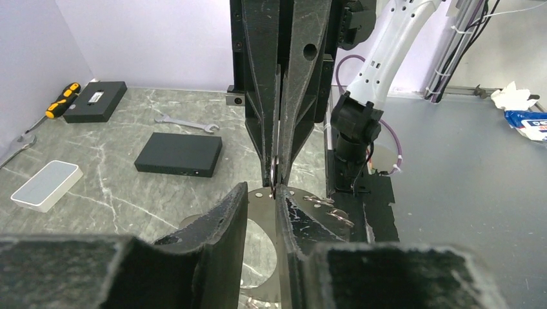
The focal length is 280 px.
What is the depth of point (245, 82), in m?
0.193
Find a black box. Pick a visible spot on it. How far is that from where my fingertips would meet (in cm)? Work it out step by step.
Where the fingertips would meet: at (261, 189), depth ≈ 14.9 cm
Black box: at (175, 154), depth ≈ 58.1 cm
Forward = object depth − fingertip depth = 58.1 − 14.9 = 43.2 cm
Right of the fingertips ≈ -19.6 cm
Down from the fingertips ≈ -2.2 cm
Straight-line distance = √(forward² + right² + down²) = √(43.2² + (-19.6)² + (-2.2)²) = 47.5 cm
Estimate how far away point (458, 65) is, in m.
0.769
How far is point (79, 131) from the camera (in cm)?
67.1
